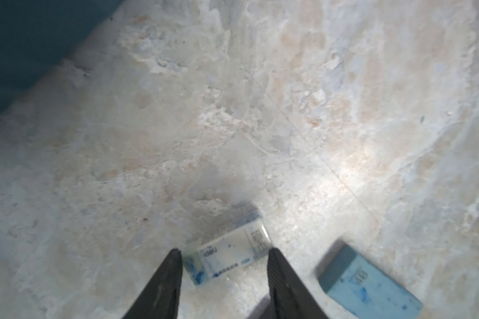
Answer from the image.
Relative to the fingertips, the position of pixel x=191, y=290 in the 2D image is lower.
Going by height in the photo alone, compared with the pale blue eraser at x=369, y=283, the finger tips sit higher.
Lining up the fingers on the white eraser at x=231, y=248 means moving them 3 mm to the right and 5 mm up.
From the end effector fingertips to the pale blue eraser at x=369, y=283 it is 72 mm.
